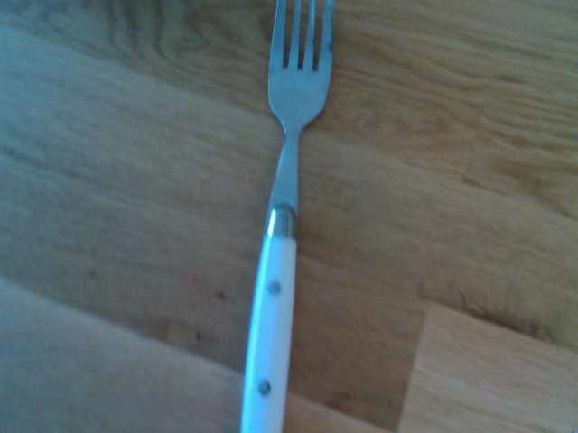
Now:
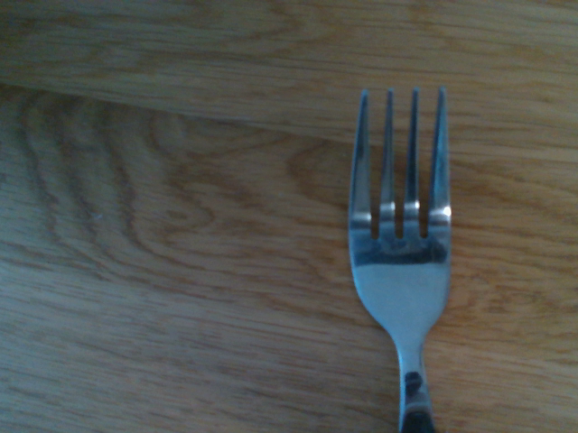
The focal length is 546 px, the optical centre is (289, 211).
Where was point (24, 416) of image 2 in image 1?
[76, 142]
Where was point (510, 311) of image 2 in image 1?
[379, 127]
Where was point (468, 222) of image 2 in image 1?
[364, 70]
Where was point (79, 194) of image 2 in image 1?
[131, 19]
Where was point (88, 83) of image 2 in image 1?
out of view
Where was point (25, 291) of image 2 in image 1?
[89, 71]
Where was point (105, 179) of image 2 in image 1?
[147, 13]
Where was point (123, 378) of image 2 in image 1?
[138, 130]
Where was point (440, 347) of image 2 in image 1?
[331, 141]
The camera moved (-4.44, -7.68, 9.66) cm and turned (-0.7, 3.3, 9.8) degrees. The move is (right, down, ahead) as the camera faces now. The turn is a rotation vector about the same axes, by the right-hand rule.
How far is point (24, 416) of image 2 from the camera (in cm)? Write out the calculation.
In image 1: (76, 142)
Lens distortion: small
Without the rotation = (76, 142) rotated by (0.7, -3.3, -9.8) degrees = (29, 174)
Parallax in y = 174 - 416 = -242 px
Pixels from centre = 174 - 211 = -37 px
Depth = (focal length * move down - pixels from centre * move ahead) / parallax = (546 * (-7.68) - (-37) * 9.66) / (-242) = (-4193.28 - (-357.42)) / (-242) = -3835.86 / (-242) = 15.9 cm
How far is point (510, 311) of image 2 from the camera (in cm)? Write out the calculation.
In image 1: (379, 127)
Lens distortion: small
Without the rotation = (379, 127) rotated by (0.7, -3.3, -9.8) degrees = (331, 109)
Parallax in y = 109 - 311 = -202 px
Pixels from centre = 109 - 211 = -102 px
Depth = (focal length * move down - pixels from centre * move ahead) / parallax = (546 * (-7.68) - (-102) * 9.66) / (-202) = (-4193.28 - (-985.32)) / (-202) = -3207.96 / (-202) = 15.9 cm
